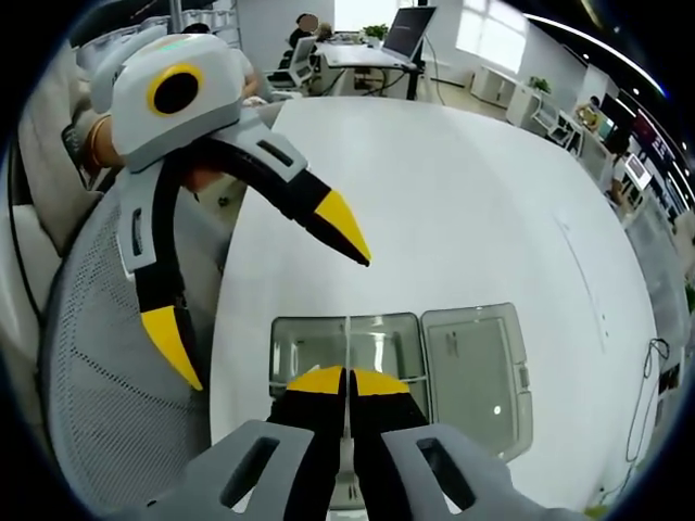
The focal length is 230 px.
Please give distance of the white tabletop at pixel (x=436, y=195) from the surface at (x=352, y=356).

roughly 25.3 centimetres

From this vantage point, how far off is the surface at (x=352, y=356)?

roughly 20.0 centimetres

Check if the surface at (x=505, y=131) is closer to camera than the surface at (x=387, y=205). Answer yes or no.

no

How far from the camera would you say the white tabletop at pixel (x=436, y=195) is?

roughly 31.3 centimetres

